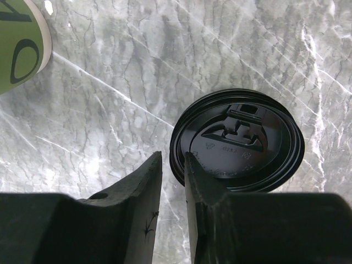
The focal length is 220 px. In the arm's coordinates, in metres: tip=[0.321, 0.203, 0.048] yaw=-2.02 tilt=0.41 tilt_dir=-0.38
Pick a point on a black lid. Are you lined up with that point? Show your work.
Black lid: at (236, 140)
Going straight down, the gripper lands at: (174, 143)
Offset right in the picture: about 0.047 m
Offset up in the picture: about 0.005 m
Picture right, in the arm's axes = (cos(yaw), sin(yaw)) = (cos(-2.02), sin(-2.02)) = (-0.434, -0.901)
Picture up, in the arm's axes = (-sin(yaw), cos(yaw)) = (0.901, -0.434)
Move = offset right * picture right + offset up * picture up = 0.047 * (-0.434, -0.901) + 0.005 * (0.901, -0.434) = (-0.016, -0.045) m
Goal = tip + move = (0.321, 0.203) + (-0.016, -0.045) = (0.305, 0.158) m
Length of the move = sqrt((-0.016)^2 + (-0.045)^2) = 0.048 m
Lined up (within 0.02 m)? 0.048 >= 0.02, so no
